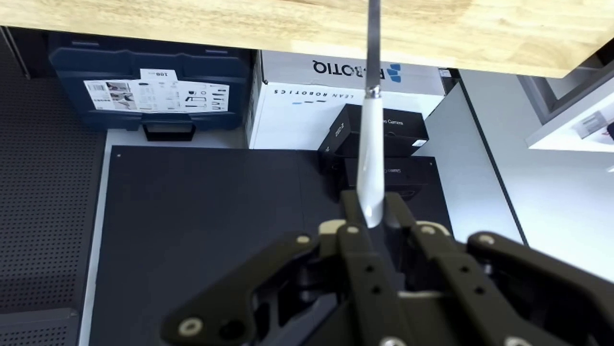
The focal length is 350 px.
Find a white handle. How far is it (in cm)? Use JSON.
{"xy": [370, 184], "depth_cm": 15.9}
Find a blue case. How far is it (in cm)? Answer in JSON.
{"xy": [88, 56], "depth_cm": 66.0}
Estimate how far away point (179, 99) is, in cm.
80.9
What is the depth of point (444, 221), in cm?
99.0
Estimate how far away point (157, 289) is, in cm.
73.1
